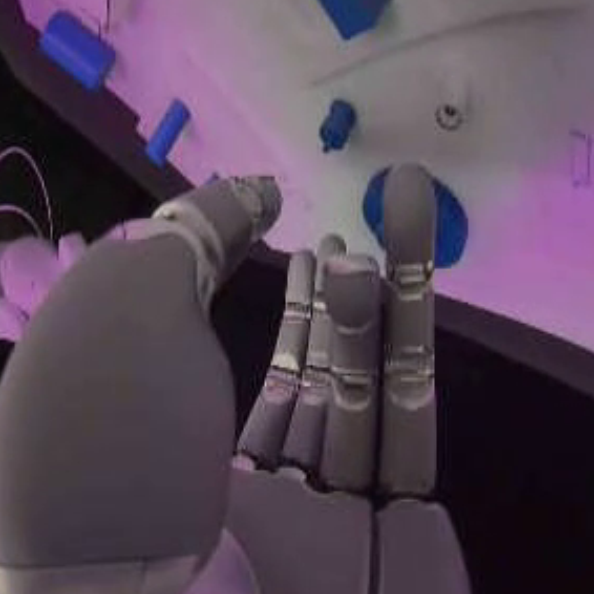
Please report the distance between the lens and the spot at pixel x=378, y=97. Answer in a sentence. I'd say 11.8 centimetres.
Give me the range from the camera to the spot at pixel x=290, y=141. Tell me briefly. 17.7 centimetres or so.
Find how much deeper the spot at pixel x=359, y=175 is than the spot at pixel x=299, y=3 in this image. Answer in a sentence. I'd say 7.9 centimetres.
How far is the spot at pixel x=347, y=78 from me, looking through this camera? Answer in a sentence. It's roughly 11.8 centimetres from the lens.
how far is the spot at pixel x=477, y=263 from the spot at pixel x=299, y=3 in real life
Tell me briefly. Just about 14.8 centimetres.
Give an estimate of the distance between the spot at pixel x=290, y=141 and the spot at pixel x=347, y=78. Tell me briefly. roughly 6.5 centimetres
